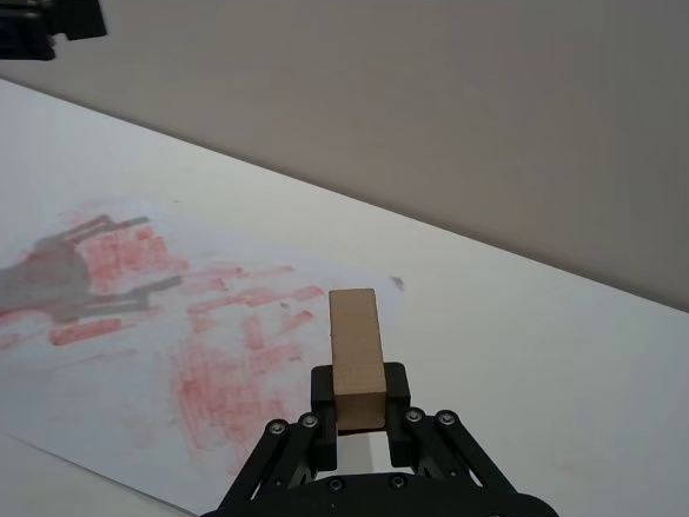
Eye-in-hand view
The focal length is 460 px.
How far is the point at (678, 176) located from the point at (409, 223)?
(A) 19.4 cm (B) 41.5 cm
(A) 19.4 cm
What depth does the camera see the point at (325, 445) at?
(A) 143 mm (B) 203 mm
(A) 143 mm
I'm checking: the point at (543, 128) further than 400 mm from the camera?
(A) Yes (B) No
(B) No
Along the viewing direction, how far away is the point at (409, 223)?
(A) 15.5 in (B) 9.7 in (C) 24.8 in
(A) 15.5 in
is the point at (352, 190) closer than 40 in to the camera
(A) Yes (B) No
(A) Yes
